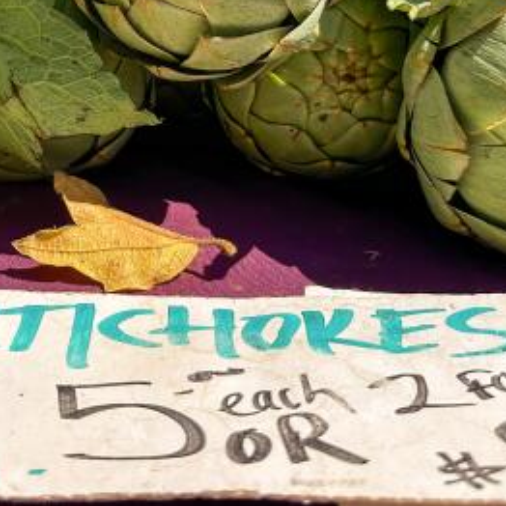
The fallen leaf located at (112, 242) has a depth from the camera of 594mm.
